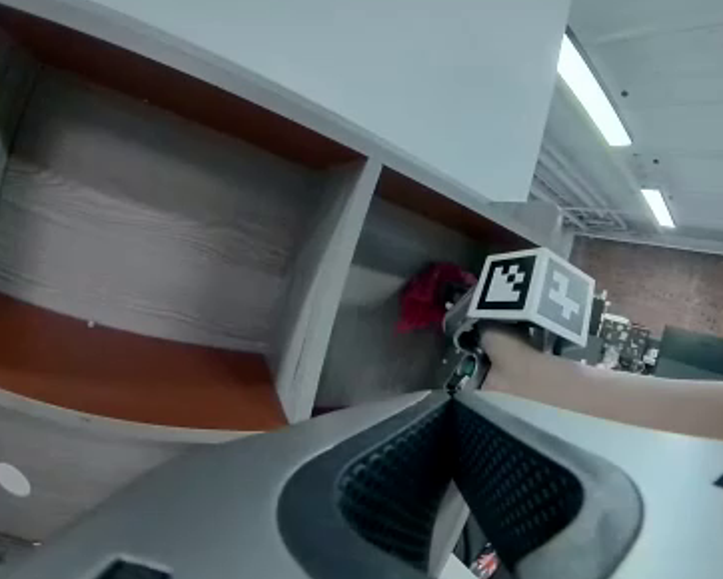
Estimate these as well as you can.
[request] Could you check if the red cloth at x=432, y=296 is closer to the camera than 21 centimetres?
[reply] no
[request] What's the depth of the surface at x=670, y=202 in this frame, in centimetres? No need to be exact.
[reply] approximately 252 centimetres
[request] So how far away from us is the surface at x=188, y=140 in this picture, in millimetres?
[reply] approximately 255 millimetres
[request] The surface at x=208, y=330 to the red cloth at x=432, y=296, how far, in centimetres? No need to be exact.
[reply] approximately 25 centimetres
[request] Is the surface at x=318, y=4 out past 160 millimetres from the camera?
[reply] yes
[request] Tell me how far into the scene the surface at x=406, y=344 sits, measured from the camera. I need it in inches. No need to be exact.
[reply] approximately 17 inches
